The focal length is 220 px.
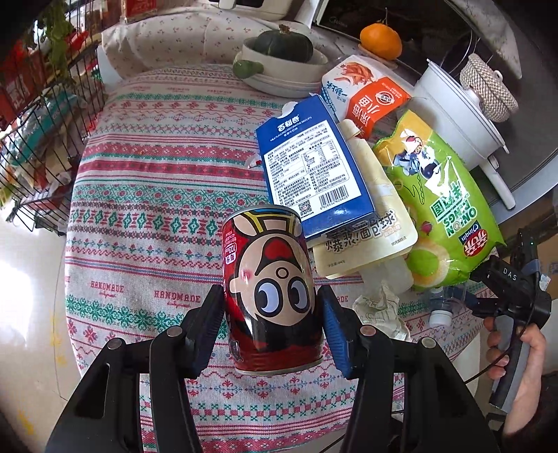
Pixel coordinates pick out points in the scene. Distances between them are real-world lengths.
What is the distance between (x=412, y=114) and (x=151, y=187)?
1.030 feet

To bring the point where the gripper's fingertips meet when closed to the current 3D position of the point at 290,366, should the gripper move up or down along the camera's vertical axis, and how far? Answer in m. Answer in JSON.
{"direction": "down", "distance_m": 0.024}

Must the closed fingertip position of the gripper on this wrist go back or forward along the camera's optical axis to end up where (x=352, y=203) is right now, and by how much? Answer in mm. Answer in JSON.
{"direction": "forward", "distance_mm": 31}

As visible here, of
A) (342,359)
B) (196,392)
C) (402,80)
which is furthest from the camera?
(402,80)

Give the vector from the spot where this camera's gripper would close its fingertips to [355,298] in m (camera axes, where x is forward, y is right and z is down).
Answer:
(0.081, 0.089, 0.033)

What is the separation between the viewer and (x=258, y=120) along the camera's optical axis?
10.98 inches

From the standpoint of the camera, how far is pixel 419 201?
0.191 m

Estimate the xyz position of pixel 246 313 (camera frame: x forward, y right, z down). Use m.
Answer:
(0.089, -0.012, 0.034)

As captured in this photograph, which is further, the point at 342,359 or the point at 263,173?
the point at 263,173

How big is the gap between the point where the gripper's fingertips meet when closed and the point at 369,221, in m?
0.099

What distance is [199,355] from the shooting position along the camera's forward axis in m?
0.065

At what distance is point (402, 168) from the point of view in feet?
0.661

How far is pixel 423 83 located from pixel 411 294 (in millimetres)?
399

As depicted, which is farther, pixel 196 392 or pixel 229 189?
pixel 229 189

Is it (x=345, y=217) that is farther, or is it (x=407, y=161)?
(x=407, y=161)

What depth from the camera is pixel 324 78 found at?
0.270 m

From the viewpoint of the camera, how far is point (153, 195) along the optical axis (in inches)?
7.78

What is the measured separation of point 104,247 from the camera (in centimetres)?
16.1

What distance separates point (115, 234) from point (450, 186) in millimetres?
344

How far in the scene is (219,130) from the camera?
0.254m

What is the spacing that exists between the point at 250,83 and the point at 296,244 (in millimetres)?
323

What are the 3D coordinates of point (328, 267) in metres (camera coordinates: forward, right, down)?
(0.185, 0.050, 0.028)

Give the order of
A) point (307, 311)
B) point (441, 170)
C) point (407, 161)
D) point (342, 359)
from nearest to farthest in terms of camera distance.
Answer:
1. point (342, 359)
2. point (307, 311)
3. point (441, 170)
4. point (407, 161)

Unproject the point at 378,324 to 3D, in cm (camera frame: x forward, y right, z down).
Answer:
(15.2, 8.8, 7.4)

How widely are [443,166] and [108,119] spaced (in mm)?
445

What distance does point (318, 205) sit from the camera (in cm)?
17.8

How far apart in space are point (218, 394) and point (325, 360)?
106mm
